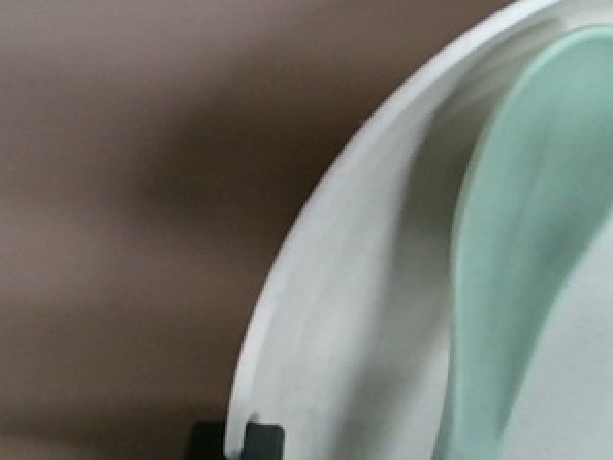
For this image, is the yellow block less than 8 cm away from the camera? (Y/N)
not in this picture
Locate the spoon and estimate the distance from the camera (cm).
(535, 234), 17.8 cm
